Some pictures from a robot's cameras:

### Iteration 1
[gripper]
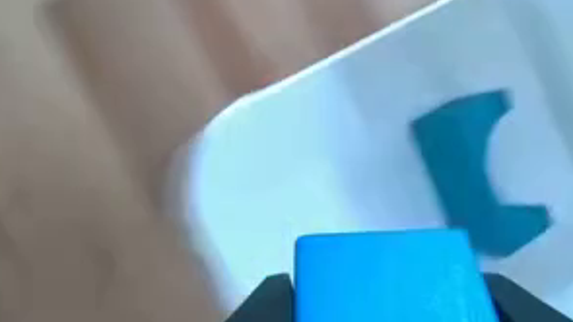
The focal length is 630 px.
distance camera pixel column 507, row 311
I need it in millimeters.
Roughly 86 millimeters.

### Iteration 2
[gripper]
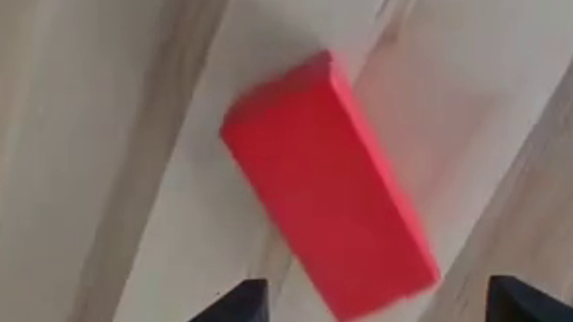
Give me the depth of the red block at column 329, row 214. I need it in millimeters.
Roughly 147 millimeters.
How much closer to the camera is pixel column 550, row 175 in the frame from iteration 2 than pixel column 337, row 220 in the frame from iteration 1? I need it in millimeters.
72 millimeters.
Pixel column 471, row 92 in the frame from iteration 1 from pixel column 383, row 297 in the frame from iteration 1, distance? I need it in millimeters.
Roughly 202 millimeters.
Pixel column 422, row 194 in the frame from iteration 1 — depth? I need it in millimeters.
Roughly 262 millimeters.
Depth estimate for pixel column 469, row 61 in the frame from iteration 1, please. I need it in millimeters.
Roughly 272 millimeters.
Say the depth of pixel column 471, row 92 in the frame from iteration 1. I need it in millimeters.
Roughly 272 millimeters.
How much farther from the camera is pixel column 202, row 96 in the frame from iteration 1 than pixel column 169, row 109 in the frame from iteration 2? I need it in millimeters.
57 millimeters.
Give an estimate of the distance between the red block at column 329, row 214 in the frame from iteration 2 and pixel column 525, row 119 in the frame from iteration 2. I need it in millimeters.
Roughly 64 millimeters.
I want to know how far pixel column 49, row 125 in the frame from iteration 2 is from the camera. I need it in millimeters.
Roughly 176 millimeters.
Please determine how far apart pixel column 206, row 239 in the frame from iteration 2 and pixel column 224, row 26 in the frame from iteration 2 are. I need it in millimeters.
Roughly 62 millimeters.
